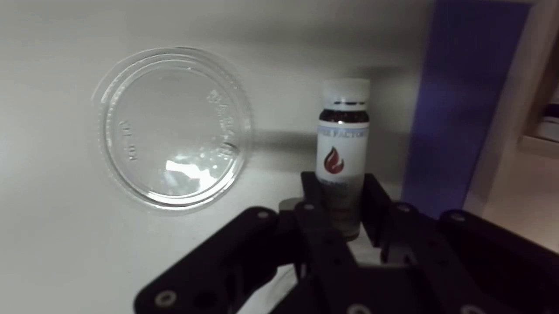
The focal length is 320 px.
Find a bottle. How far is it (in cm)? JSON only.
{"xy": [342, 153], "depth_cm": 14.9}
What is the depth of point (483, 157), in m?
0.23
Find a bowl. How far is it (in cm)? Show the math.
Pixel: (170, 124)
Edges: (162, 48), (189, 211)
Apparent span = √((189 − 162)² + (211 − 48)²) = 165 px
Real span ≈ 12.4 cm
Distance = focal length × real span ÷ apparent span = 320 × 12.4 ÷ 165 = 24.0 cm
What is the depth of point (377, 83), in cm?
23.2
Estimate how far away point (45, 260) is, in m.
0.26
